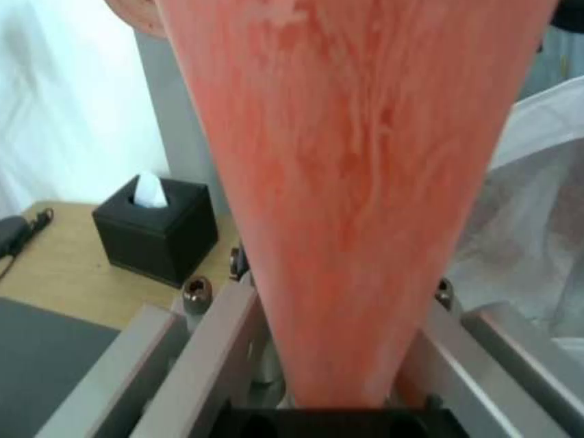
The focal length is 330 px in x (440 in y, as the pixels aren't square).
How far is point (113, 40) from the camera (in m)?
0.671
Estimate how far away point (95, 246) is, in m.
0.740
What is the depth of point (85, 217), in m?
0.846
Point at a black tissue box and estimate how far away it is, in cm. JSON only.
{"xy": [160, 243], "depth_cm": 55.5}
